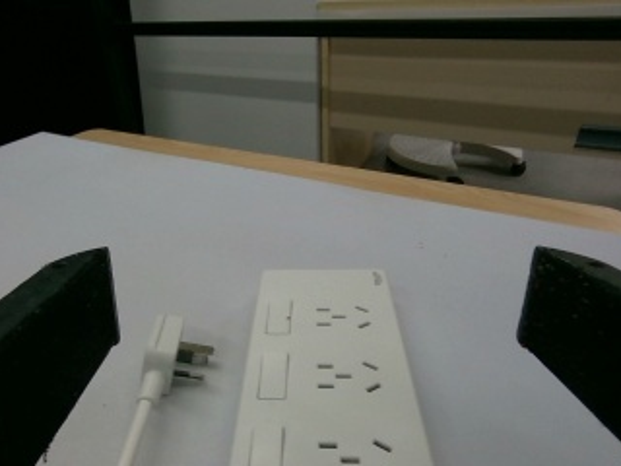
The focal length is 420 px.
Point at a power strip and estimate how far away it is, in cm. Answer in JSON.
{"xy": [330, 379], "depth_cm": 21.2}
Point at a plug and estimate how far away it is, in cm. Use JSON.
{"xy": [163, 354], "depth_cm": 22.1}
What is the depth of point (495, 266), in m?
0.325
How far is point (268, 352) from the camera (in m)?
0.228
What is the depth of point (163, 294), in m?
0.316
